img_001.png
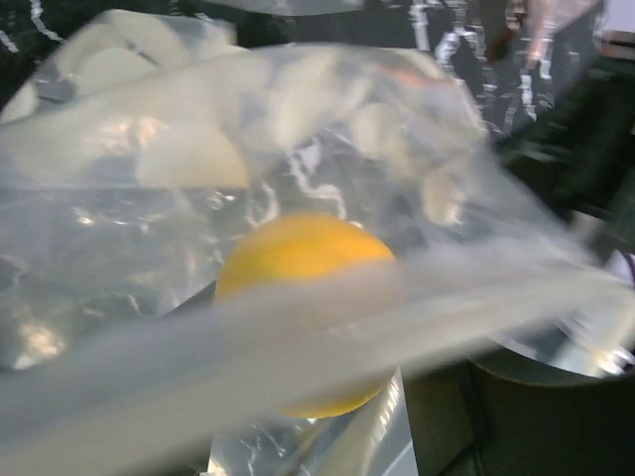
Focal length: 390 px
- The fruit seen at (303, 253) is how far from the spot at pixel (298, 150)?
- roughly 0.13 metres
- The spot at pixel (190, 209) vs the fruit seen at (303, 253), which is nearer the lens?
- the fruit seen at (303, 253)
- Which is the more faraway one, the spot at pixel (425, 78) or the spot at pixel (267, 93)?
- the spot at pixel (425, 78)
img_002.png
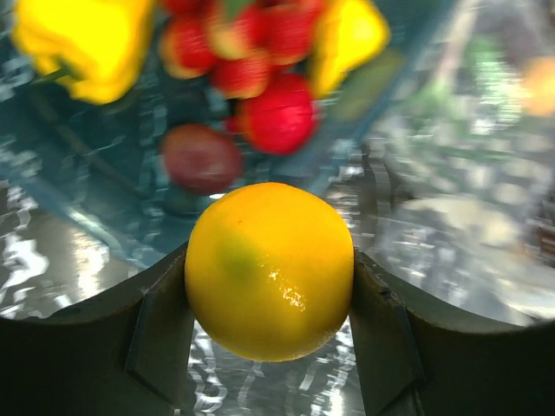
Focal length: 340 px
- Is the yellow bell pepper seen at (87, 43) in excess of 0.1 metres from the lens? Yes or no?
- yes
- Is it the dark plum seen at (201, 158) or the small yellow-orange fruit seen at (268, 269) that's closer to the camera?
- the small yellow-orange fruit
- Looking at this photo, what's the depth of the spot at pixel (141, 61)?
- roughly 0.26 metres
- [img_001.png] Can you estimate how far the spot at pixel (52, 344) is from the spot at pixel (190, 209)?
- roughly 0.09 metres
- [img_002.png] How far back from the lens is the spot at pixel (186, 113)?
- roughly 0.30 metres
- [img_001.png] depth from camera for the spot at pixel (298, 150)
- roughly 0.22 metres
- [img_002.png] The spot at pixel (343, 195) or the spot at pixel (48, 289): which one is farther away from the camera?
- the spot at pixel (343, 195)
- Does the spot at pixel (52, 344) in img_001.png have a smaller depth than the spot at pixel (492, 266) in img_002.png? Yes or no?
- yes
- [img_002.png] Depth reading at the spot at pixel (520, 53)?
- roughly 0.38 metres
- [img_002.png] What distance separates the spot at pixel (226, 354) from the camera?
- roughly 0.34 metres
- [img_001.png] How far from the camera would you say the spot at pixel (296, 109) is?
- roughly 0.21 metres
